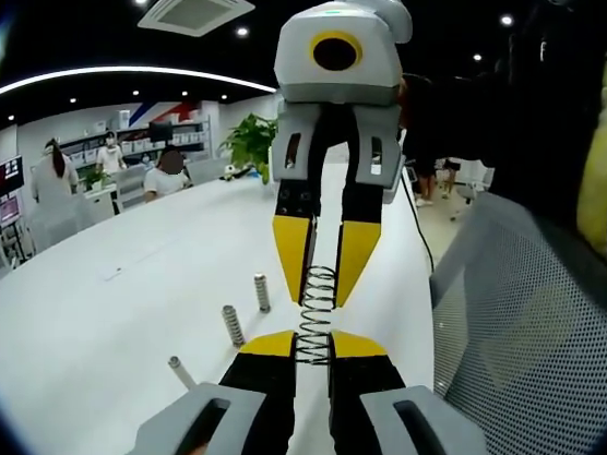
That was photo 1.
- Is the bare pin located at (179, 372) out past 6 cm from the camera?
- Yes
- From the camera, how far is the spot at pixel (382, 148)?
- 12.6 cm
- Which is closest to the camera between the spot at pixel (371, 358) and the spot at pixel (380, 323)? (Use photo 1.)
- The spot at pixel (371, 358)
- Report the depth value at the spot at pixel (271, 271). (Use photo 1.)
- 39.1 cm
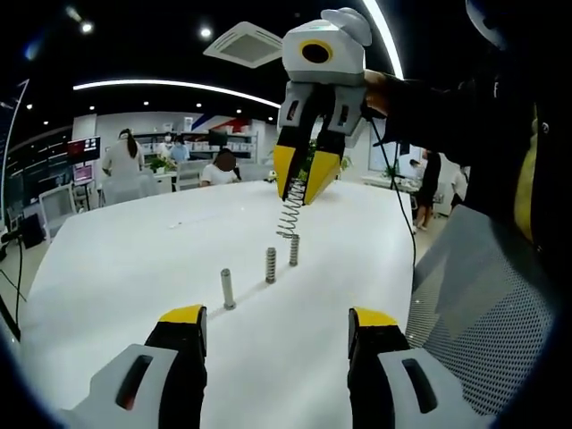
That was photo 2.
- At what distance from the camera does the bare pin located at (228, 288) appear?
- 21.2 cm
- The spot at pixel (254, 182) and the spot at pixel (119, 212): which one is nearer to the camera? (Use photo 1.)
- The spot at pixel (254, 182)
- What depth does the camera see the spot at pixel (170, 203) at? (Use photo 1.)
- 93.0 cm
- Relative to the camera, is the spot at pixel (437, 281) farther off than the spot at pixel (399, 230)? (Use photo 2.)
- No
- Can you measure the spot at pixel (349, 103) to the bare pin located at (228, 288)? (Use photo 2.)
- 23.9 cm
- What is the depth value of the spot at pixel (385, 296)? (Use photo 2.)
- 25.0 cm
